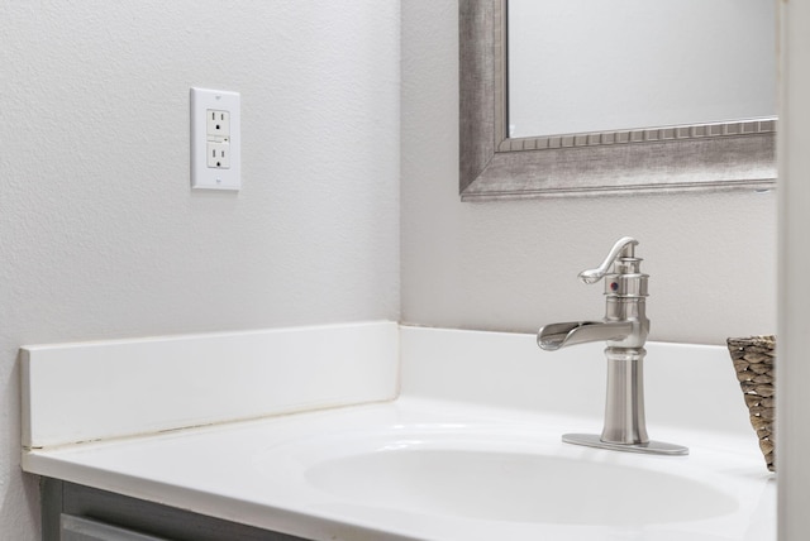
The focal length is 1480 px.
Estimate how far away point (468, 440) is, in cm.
166.3
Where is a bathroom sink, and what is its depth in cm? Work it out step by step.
Position in the image: (492, 479)
Endpoints: (257, 456), (735, 498)
Size in the image = sqrt((735 - 257)^2 + (498 - 456)^2) = 480 px
Actual size: about 51.6 cm
Depth = focal length * actual size / size in the image = 1480 * 51.6 / 480 = 159.1 cm
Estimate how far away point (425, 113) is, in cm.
192.4
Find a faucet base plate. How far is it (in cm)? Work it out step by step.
Position in the image: (625, 446)
Endpoints: (562, 437), (687, 451)
Size in the image = sqrt((687 - 562)^2 + (451 - 437)^2) = 126 px
Actual size: about 13.4 cm
Depth = focal length * actual size / size in the image = 1480 * 13.4 / 126 = 157.4 cm
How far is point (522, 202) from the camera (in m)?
1.812
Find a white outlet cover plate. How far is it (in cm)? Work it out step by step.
Position in the image: (201, 139)
Endpoints: (211, 90), (217, 188)
Size in the image = sqrt((217 - 211)^2 + (188 - 90)^2) = 98 px
Actual size: about 11.4 cm
Depth = focal length * actual size / size in the image = 1480 * 11.4 / 98 = 172.2 cm
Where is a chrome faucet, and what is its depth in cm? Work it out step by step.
Position in the image: (618, 353)
Endpoints: (610, 249), (623, 449)
Size in the image = sqrt((623 - 610)^2 + (449 - 249)^2) = 200 px
Actual size: about 21.5 cm
Depth = focal length * actual size / size in the image = 1480 * 21.5 / 200 = 159.1 cm
